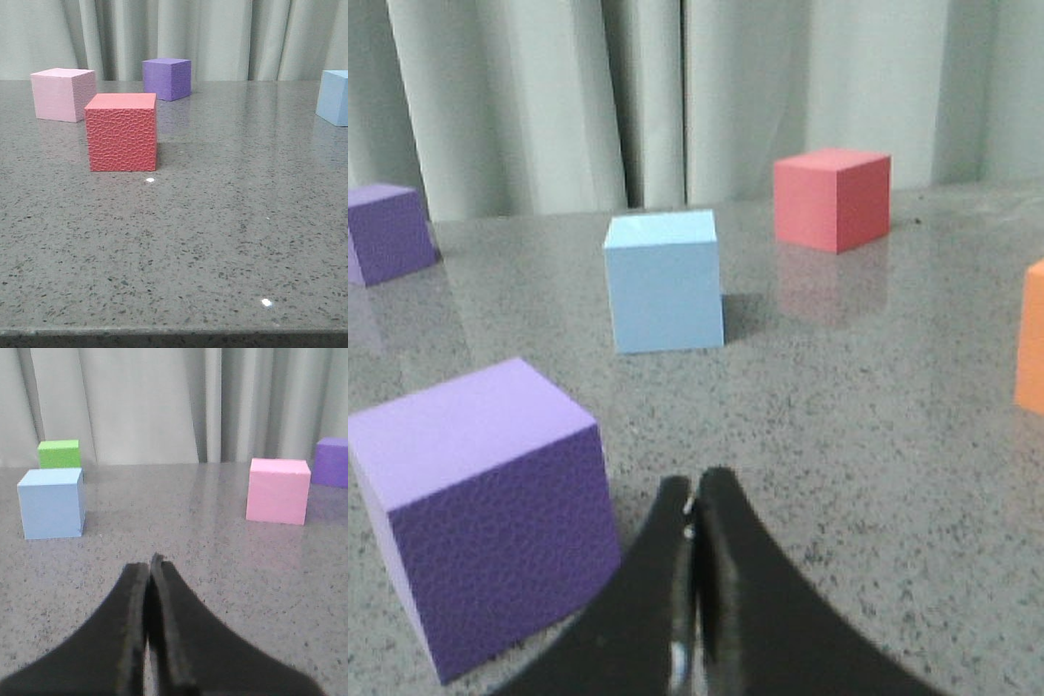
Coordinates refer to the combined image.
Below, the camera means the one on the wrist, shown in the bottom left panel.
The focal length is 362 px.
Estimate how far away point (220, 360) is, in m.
0.652
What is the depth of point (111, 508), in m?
0.478
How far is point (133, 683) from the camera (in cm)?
6.6
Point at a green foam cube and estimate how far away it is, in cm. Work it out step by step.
Pixel: (58, 454)
Endpoints: (38, 455), (80, 453)
Span in pixels = √((80 - 38)² + (455 - 453)²) = 42 px
Actual span ≈ 6.1 cm
Distance = focal length · actual span / span in pixels = 362 · 6.1 / 42 = 52.6 cm
